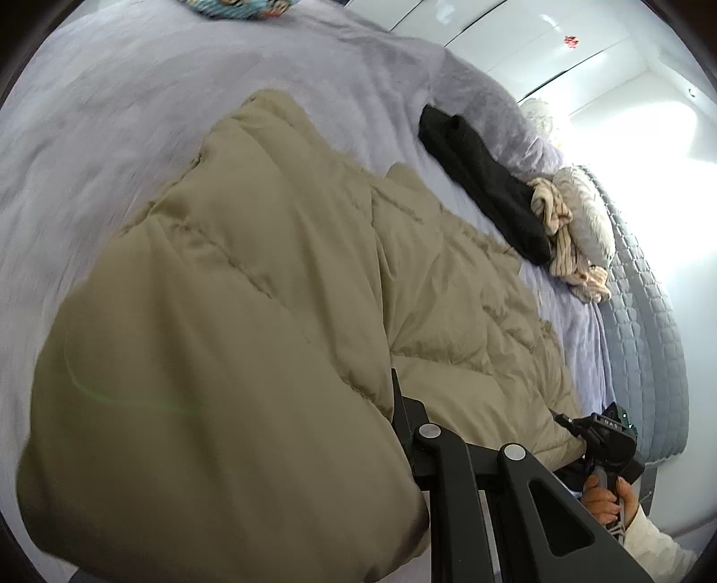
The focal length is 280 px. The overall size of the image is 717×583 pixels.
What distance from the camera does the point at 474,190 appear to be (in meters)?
0.531

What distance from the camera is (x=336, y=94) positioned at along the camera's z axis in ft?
1.107

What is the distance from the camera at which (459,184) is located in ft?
1.698

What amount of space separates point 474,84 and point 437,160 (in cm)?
49.1

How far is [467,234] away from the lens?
26.7cm

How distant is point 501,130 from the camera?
67.0 cm

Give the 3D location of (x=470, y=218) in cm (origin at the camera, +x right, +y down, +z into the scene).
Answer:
(21.2, -17.5, 49.2)

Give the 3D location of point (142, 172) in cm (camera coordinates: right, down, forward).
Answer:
(-17.5, -10.9, 14.8)

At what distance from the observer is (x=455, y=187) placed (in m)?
0.501

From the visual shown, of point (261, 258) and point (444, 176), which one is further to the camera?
point (444, 176)

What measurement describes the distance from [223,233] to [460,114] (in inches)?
34.84

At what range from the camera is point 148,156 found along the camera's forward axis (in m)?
0.152

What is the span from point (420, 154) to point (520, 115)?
62.4cm

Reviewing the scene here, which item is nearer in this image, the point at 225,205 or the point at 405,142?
the point at 225,205

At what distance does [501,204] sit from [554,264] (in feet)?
1.049

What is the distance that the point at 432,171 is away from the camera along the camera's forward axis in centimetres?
45.3

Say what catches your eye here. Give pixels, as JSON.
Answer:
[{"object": "lilac plush bedspread", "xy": [111, 99]}]

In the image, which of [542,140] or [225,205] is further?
[542,140]
